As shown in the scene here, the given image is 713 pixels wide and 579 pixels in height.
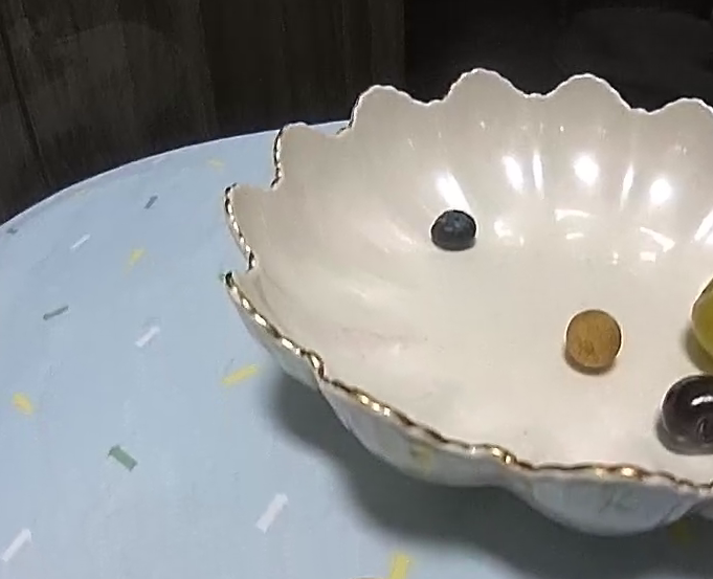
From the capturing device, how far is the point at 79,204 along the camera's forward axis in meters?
0.407

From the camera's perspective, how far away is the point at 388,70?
720mm

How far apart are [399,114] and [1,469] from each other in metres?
0.252

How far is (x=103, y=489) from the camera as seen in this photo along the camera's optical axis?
0.700 feet

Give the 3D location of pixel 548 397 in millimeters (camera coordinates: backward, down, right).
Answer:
(-229, 38, 71)

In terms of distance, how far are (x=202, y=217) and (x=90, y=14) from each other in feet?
0.823

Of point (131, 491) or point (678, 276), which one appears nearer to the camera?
point (131, 491)

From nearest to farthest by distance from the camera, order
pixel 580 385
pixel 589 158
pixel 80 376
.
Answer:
pixel 580 385 < pixel 80 376 < pixel 589 158

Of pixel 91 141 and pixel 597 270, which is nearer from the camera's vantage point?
pixel 597 270

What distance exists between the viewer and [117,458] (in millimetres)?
226

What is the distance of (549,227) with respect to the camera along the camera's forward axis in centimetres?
32.5

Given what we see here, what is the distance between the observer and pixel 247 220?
0.242m

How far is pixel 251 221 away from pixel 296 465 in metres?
0.093

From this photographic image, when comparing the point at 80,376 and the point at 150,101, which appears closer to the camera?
the point at 80,376

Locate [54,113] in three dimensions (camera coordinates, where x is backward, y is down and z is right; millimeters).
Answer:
(-483, -160, -246)

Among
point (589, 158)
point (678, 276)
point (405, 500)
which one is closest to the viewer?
point (405, 500)

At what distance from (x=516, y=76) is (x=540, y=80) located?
2.6 cm

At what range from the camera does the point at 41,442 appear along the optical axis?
234mm

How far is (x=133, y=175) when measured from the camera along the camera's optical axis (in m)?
0.437

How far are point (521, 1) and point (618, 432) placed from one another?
1.609ft

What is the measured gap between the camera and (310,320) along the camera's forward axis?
0.236 meters

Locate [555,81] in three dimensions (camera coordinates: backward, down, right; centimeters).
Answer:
(-58.6, -21.2, 18.5)

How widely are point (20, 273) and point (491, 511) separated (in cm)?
29.4
